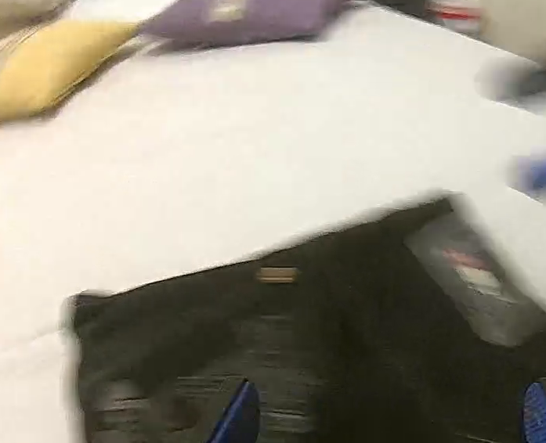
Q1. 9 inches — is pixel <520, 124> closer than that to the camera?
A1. No

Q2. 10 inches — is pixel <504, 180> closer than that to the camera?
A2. No

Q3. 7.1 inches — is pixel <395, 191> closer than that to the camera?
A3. No

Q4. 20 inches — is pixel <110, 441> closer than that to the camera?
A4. Yes

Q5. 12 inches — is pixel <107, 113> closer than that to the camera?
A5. No

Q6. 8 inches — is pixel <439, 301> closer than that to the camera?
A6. No

